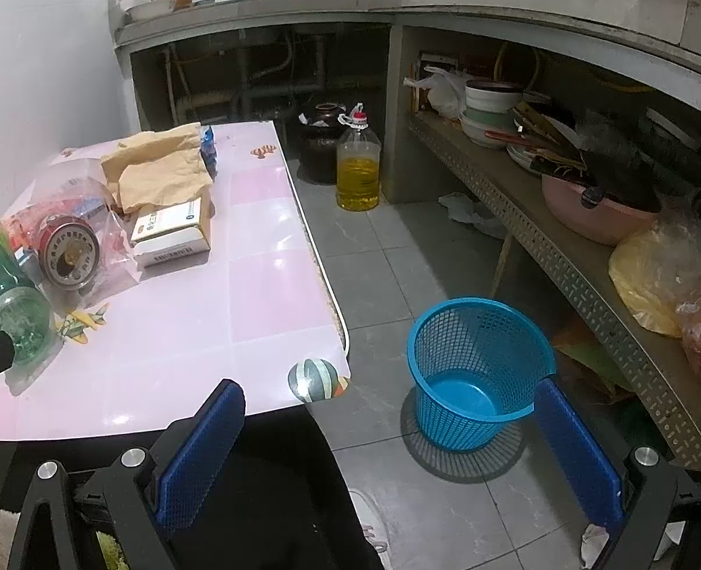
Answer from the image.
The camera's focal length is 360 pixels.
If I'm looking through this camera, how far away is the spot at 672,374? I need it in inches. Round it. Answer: 12in
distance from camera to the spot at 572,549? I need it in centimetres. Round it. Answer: 45cm
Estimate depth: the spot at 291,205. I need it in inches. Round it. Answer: 15in
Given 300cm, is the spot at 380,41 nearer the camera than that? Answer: Yes
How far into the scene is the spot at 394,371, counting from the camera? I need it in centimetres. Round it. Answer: 80cm
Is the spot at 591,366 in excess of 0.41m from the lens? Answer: Yes
